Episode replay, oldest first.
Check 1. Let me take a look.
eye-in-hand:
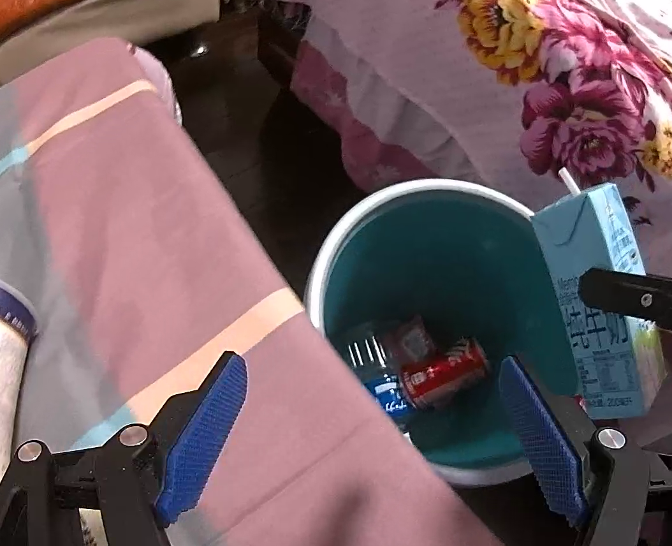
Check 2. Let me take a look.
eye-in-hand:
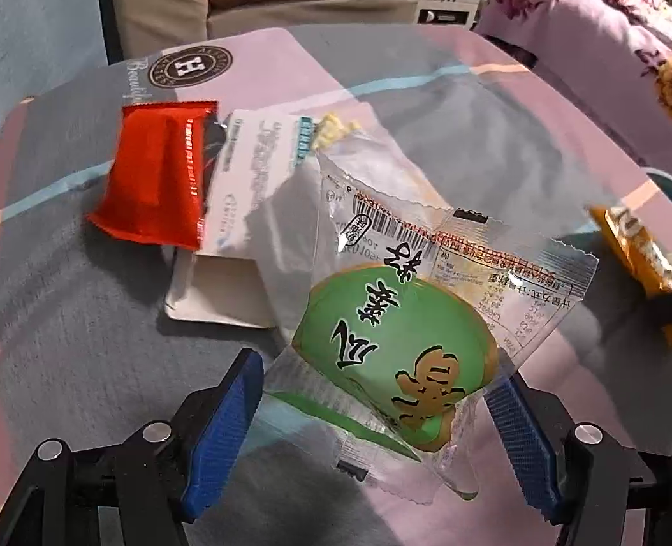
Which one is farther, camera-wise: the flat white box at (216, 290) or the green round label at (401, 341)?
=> The flat white box.
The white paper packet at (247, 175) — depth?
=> About 20.4 cm.
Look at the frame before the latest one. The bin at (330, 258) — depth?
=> About 26.3 cm.
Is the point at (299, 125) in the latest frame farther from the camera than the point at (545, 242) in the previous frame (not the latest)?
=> Yes.
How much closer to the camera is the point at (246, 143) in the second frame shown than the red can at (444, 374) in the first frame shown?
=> 17.3 cm.
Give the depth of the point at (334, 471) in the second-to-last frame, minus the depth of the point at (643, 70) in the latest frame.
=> -28.5 cm.
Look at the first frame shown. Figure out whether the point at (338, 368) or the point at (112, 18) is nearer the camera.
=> The point at (338, 368).
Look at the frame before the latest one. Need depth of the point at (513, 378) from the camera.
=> About 10.1 cm.
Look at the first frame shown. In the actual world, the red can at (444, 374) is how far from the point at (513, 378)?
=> About 30.3 cm.
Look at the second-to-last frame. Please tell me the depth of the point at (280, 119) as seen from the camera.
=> About 96.9 cm.
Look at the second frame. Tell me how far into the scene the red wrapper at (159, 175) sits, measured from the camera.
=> About 17.9 cm.
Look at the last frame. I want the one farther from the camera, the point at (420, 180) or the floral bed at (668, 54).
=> The floral bed at (668, 54).
